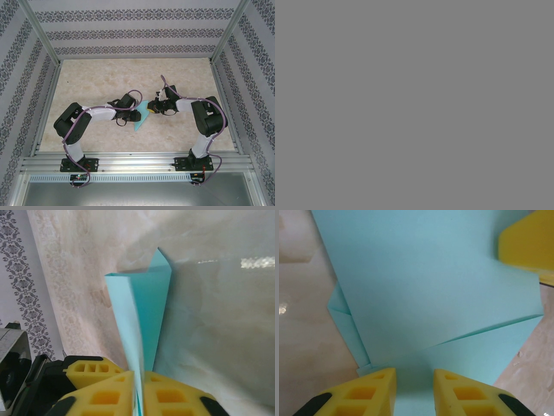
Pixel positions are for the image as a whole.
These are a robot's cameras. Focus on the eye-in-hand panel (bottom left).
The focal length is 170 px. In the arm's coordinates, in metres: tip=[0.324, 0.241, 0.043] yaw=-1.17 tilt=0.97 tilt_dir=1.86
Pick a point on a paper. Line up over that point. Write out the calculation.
Paper: at (154, 308)
Spot straight below the gripper: (180, 358)
Error right in the picture ≈ -0.021 m
Error up in the picture ≈ 0.031 m
Picture right, in the arm's axes = (cos(yaw), sin(yaw)) = (cos(-1.17), sin(-1.17)) = (0.390, -0.921)
Picture up, in the arm's axes = (-sin(yaw), cos(yaw)) = (0.921, 0.390)
Move = error right × picture right + error up × picture up = -0.021 × (0.390, -0.921) + 0.031 × (0.921, 0.390) = (0.020, 0.031) m
New position = tip + move = (0.324, 0.241) + (0.020, 0.031) = (0.344, 0.272) m
Length of the move = √(0.020² + 0.031²) = 0.037 m
Already lined up (within 0.02 m)? 0.037 ≥ 0.02, so no
